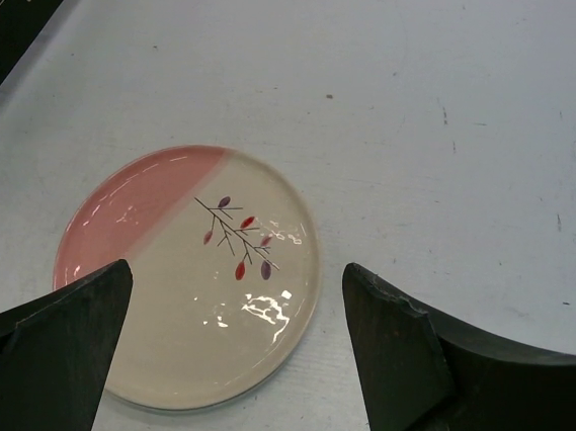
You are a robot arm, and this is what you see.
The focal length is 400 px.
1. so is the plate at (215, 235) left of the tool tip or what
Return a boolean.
true
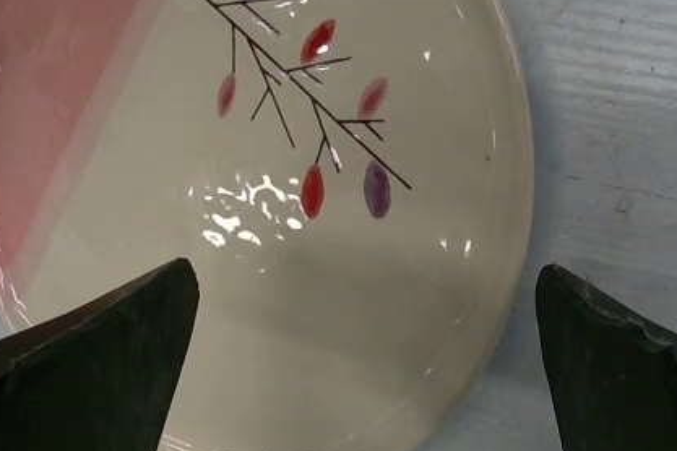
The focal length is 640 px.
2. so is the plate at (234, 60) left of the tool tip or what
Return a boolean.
true
